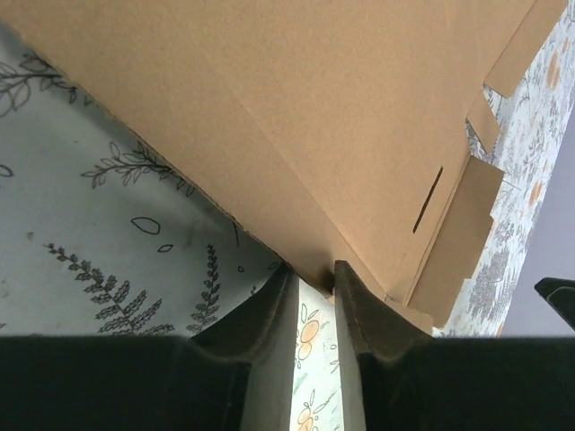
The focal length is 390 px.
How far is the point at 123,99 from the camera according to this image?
0.09 metres

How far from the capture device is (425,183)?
221 mm

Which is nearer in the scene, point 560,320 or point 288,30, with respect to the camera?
point 288,30

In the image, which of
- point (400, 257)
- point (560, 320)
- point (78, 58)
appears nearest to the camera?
point (78, 58)

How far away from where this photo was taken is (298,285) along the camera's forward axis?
0.15 metres

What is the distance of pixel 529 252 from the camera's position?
0.65 metres

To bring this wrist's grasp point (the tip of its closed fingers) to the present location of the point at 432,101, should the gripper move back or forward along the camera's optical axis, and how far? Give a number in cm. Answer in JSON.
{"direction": "forward", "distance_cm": 5.2}

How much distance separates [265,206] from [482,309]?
1.402ft

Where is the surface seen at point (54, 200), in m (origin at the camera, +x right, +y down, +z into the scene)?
(-0.050, -0.003, 0.088)

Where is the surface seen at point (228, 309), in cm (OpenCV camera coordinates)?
(-2.0, 3.2, 13.5)

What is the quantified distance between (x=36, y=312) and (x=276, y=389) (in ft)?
0.19

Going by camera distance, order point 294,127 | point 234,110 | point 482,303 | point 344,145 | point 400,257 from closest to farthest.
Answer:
1. point 234,110
2. point 294,127
3. point 344,145
4. point 400,257
5. point 482,303

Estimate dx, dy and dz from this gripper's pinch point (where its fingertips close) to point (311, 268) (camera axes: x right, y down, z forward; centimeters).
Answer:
(-0.3, 0.0, 0.0)

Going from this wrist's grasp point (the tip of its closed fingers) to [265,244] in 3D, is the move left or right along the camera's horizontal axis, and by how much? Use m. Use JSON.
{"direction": "left", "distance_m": 0.019}

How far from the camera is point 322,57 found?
0.429ft

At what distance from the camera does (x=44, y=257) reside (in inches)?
3.53

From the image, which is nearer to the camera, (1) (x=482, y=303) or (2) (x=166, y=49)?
(2) (x=166, y=49)

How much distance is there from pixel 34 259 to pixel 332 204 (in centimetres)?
10.1

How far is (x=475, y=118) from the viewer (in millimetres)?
258

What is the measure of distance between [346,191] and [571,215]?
655mm

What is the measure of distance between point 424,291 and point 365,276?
76 millimetres

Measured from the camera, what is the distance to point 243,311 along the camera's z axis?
95 mm

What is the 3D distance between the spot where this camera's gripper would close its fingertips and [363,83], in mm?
75

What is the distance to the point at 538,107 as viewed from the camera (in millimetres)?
408

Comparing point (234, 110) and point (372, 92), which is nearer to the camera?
point (234, 110)

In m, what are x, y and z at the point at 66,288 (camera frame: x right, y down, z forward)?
(-0.051, 0.017, 0.095)

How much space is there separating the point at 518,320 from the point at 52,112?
0.75m
